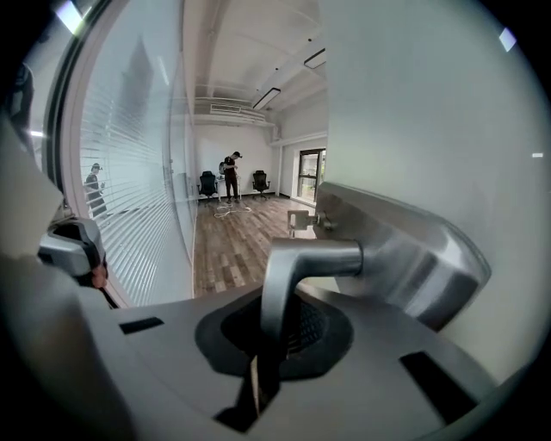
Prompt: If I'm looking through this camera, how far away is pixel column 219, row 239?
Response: About 2.09 meters

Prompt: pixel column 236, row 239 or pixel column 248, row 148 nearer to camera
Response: Pixel column 236, row 239

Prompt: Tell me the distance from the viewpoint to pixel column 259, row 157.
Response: About 5.15 meters

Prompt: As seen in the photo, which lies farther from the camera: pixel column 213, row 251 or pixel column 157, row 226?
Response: Pixel column 213, row 251

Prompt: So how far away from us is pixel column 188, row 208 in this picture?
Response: About 2.07 meters

